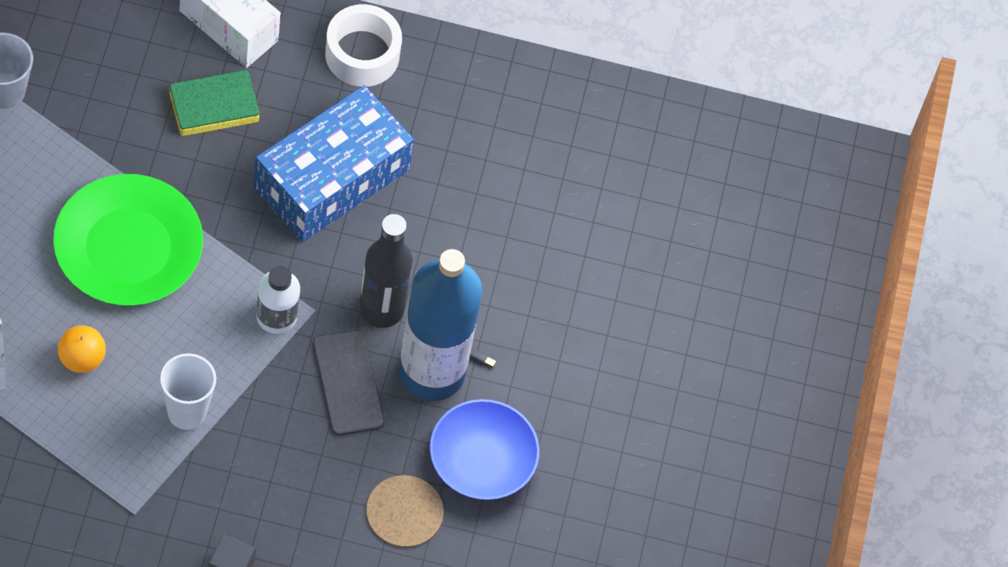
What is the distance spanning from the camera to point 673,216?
15.429 ft

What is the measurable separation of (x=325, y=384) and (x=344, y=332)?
0.081 metres

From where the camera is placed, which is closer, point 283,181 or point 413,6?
point 283,181

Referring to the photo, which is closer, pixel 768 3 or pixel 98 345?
pixel 98 345

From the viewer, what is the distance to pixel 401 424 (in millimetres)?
4521

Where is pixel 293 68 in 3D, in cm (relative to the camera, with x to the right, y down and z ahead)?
(-28.7, -29.2, 475.0)

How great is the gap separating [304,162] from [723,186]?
1.898ft

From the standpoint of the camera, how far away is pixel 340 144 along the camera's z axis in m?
4.605

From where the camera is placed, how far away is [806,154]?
476.8cm

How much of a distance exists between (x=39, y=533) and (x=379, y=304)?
52.7cm

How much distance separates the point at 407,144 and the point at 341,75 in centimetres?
18.1

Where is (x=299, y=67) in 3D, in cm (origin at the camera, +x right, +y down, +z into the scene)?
(-27.8, -29.4, 475.2)

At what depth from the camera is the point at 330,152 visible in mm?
4599

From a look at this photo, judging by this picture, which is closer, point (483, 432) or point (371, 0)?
point (483, 432)

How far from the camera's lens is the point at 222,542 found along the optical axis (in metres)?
4.373

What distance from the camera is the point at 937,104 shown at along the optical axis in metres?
4.598

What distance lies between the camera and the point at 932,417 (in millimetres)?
5278
